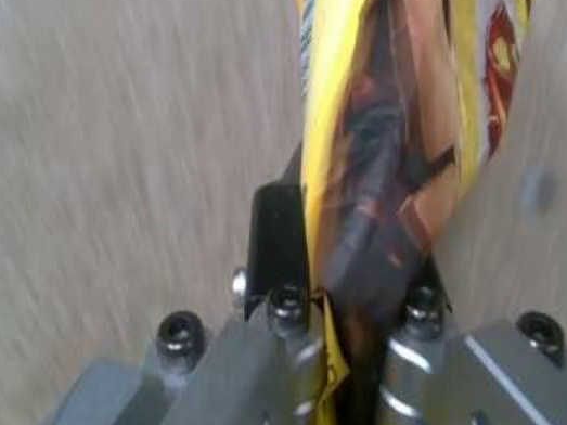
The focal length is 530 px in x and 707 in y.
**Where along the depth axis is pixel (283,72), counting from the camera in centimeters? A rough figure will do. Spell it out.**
Nineteen centimetres

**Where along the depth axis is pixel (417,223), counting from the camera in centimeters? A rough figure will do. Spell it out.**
Eleven centimetres

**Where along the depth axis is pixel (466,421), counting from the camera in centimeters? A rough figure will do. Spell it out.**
Nine centimetres

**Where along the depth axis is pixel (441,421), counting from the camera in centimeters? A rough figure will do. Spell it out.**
Ten centimetres

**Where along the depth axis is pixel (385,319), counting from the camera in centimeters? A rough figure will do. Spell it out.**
Ten centimetres

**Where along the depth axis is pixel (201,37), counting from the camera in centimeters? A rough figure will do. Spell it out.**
Nineteen centimetres

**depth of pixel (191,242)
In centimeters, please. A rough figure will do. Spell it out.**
Eighteen centimetres

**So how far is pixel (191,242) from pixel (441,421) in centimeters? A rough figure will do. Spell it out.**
Ten centimetres

